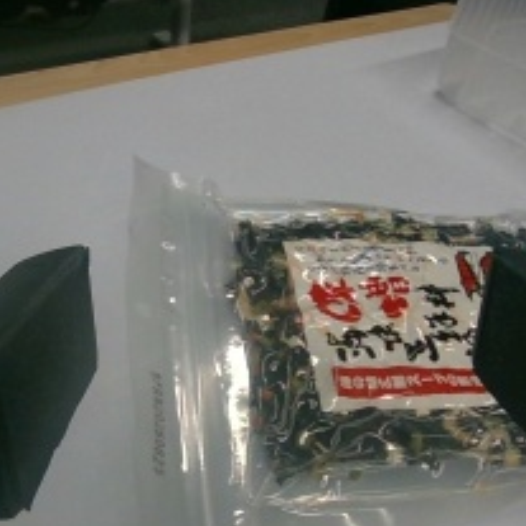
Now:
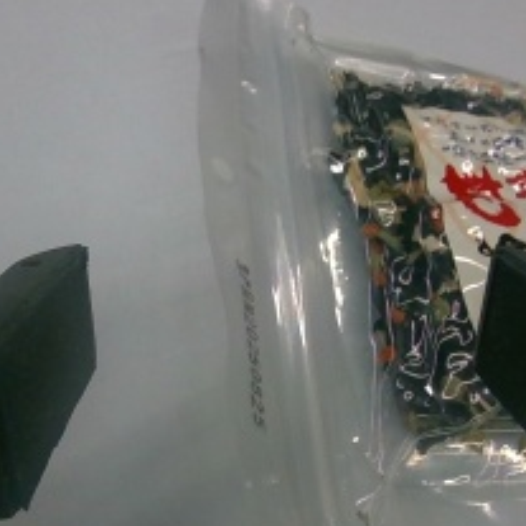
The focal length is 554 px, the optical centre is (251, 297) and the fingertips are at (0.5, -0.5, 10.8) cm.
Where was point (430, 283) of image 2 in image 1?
[290, 370]
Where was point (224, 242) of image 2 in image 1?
[141, 360]
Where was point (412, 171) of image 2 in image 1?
[285, 289]
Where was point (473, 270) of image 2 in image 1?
[323, 356]
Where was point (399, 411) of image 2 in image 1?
[264, 457]
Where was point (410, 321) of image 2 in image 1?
[275, 397]
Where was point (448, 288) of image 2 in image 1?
[304, 371]
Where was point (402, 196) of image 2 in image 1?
[275, 310]
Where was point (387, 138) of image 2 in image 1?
[267, 268]
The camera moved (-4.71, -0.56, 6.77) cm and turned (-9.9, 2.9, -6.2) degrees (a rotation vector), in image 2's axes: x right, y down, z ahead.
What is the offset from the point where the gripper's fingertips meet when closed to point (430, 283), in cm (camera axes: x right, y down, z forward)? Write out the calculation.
Same point in image 1: (290, 370)
Lens distortion: small
With the camera's turn undone = (290, 370) rotated by (9.9, -2.9, 6.2) degrees = (259, 276)
Disparity in x = 259 - 430 = -171 px
Pixels from centre = 259 - 251 = 8 px
Depth = (focal length · move right - pixels from centre · move ahead) / disparity = (554 · (-4.71) - 8 · 6.77) / (-171) = (-2609.34 - 54.16) / (-171) = -2663.5 / (-171) = 15.6 cm
Right of the camera = (x - centre x) · depth / focal length = (430 - 251) · 15.6 / 554 = 5.0 cm
Down from the camera = (y - centre y) · depth / focal length = (283 - 297) · 15.6 / 554 = -0.4 cm
From the fingertips = (right, down, depth) - fingertips = (5.0, -0.4, 15.6) - (0.5, -0.5, 10.8) = (4.5, 0.1, 4.8) cm
Between the fingers? no
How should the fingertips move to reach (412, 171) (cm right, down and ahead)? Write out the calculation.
Same point in image 1: (285, 289)
Lens distortion: small
With the camera's turn undone = (285, 289) rotated by (9.9, -2.9, 6.2) degrees = (263, 195)
Disparity in x = 263 - 412 = -149 px
Pixels from centre = 263 - 251 = 12 px
Depth = (focal length · move right - pixels from centre · move ahead) / disparity = (554 · (-4.71) - 12 · 6.77) / (-149) = (-2609.34 - 81.24) / (-149) = -2690.58 / (-149) = 18.1 cm
Right of the camera = (x - centre x) · depth / focal length = (412 - 251) · 18.1 / 554 = 5.3 cm
Down from the camera = (y - centre y) · depth / focal length = (171 - 297) · 18.1 / 554 = -4.1 cm
From the fingertips = (right, down, depth) - fingertips = (5.3, -4.1, 18.1) - (0.5, -0.5, 10.8) = (4.8, -3.6, 7.3) cm
Between the fingers? no
